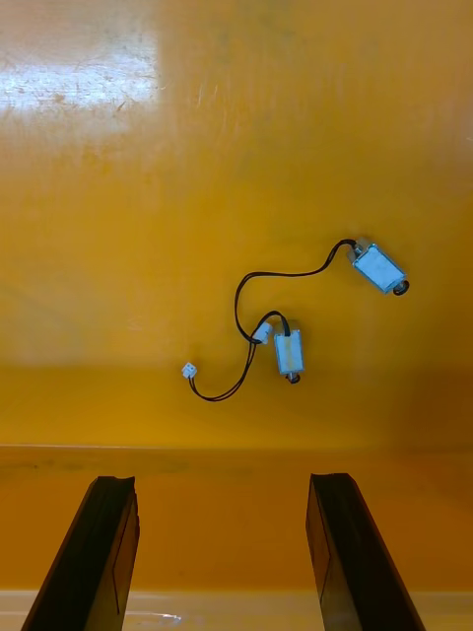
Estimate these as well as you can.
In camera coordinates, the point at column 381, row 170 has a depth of 140 millimetres.
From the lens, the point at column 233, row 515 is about 172 millimetres away.
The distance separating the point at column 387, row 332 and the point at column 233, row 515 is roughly 107 millimetres.
